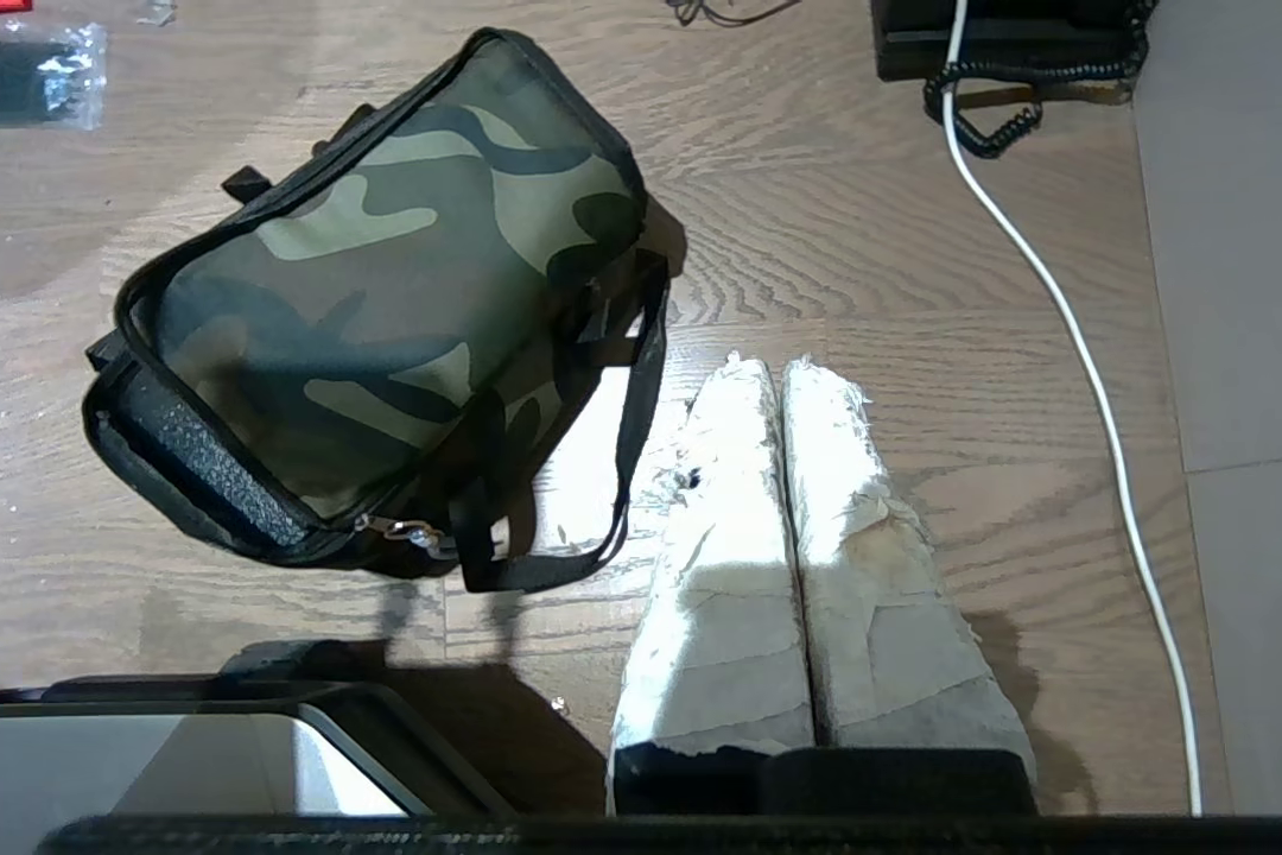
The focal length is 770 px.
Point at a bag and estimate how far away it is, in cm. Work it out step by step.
Position in the image: (397, 286)
Edges: (160, 255), (666, 348)
Size in pixels = sqrt((666 - 160)^2 + (348 - 255)^2) = 514 px
Real size: about 34.9 cm
Distance from the camera = focal length * real size / size in pixels = 770 * 34.9 / 514 = 52.3 cm
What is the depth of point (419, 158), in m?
0.490
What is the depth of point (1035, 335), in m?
0.631
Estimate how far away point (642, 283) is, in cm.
64.6
